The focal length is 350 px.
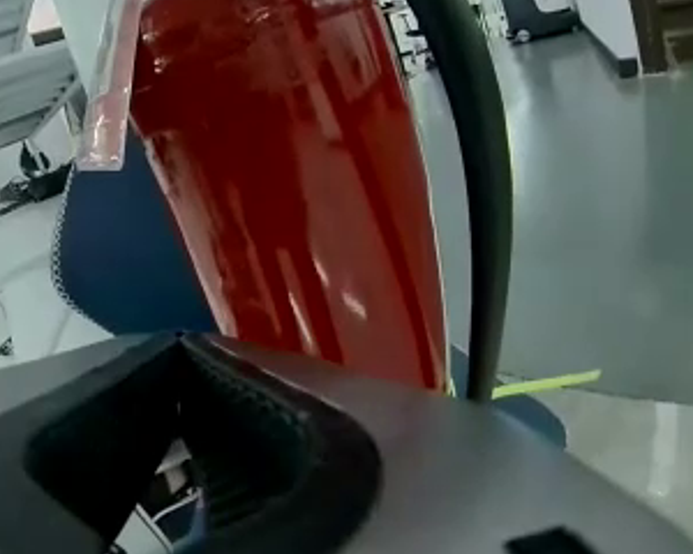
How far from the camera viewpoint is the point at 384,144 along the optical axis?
0.144 metres

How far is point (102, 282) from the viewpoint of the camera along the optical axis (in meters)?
0.355

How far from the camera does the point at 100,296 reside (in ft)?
1.180

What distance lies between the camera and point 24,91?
57.8cm

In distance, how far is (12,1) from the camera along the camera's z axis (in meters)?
0.556

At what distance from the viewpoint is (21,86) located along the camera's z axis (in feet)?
1.760

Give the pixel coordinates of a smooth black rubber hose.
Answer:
(470,100)

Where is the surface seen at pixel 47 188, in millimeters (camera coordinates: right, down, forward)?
(-1168, -296, 1015)

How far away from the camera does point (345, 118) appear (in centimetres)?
13.3

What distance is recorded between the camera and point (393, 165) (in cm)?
14.9
